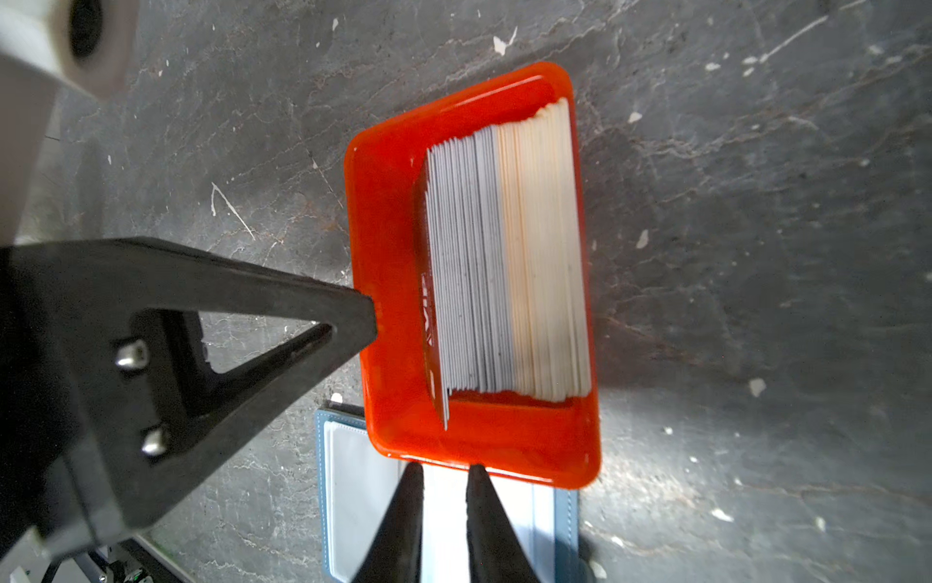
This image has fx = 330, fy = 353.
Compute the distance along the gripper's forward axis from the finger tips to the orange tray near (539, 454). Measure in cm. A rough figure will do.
approximately 2 centimeters

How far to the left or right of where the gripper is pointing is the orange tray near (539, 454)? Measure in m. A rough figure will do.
right 0.04 meters

